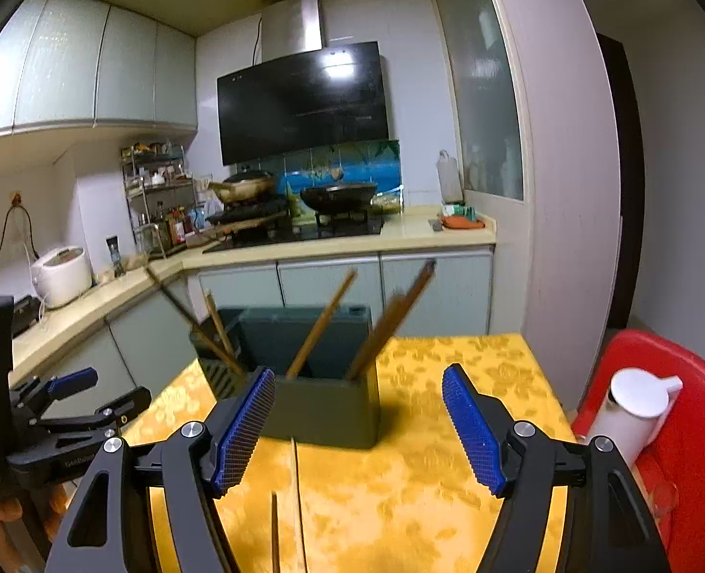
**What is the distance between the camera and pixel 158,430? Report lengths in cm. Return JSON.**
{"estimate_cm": 35.8}

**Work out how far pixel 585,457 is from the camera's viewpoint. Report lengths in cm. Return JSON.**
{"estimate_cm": 5.8}

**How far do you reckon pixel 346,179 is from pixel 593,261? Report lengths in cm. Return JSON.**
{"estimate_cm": 116.6}

